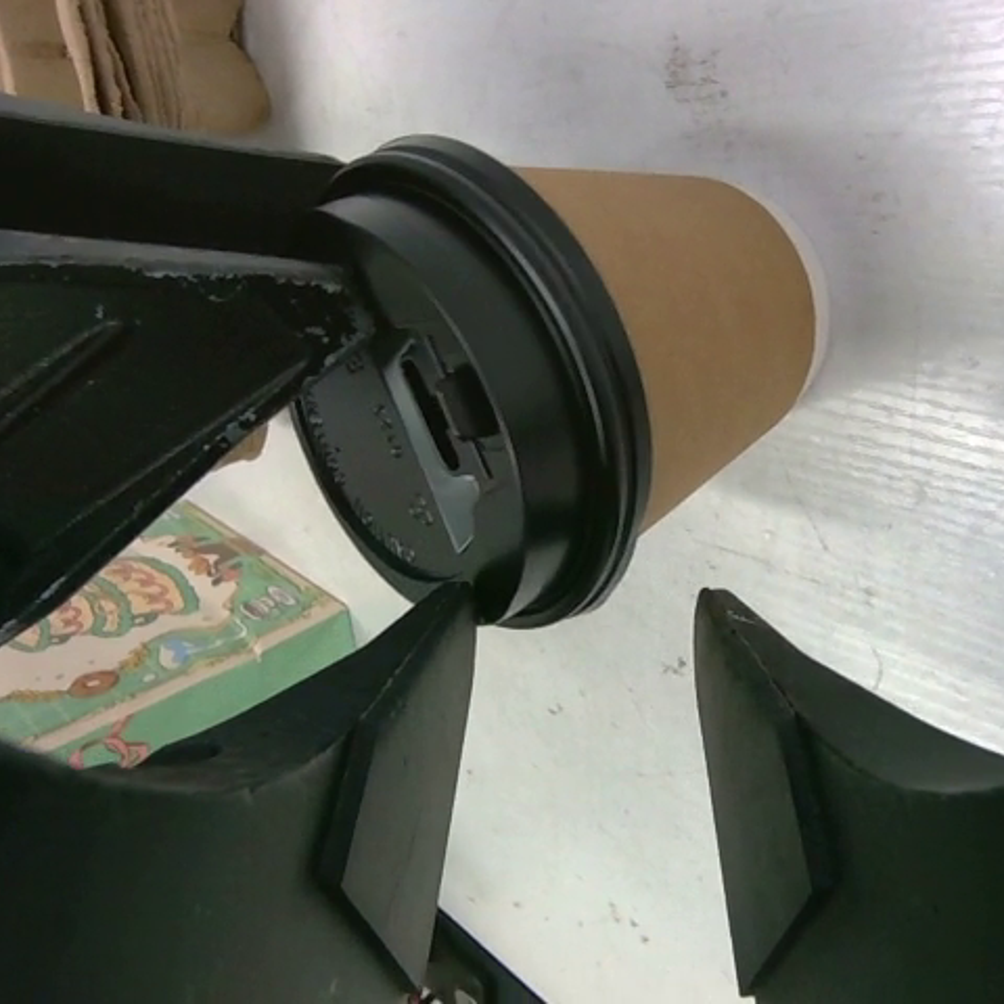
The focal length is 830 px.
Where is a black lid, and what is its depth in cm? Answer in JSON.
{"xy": [480, 448], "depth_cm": 12.7}
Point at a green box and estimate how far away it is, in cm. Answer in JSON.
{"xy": [195, 626], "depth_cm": 41.6}
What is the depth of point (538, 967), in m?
0.43
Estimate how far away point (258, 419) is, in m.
0.13
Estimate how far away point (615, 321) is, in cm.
12.4
